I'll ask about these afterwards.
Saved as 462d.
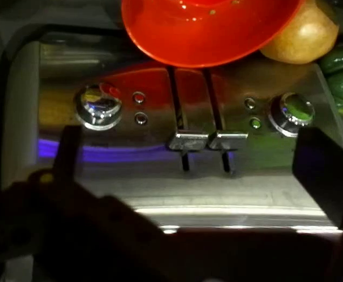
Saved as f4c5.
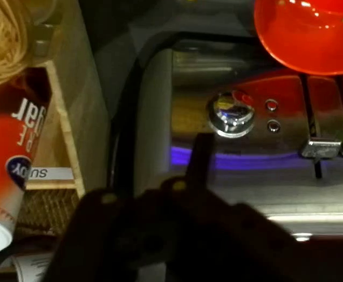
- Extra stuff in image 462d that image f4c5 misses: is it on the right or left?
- right
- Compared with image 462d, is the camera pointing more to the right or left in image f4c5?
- left
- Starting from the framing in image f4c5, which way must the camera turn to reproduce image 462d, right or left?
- right
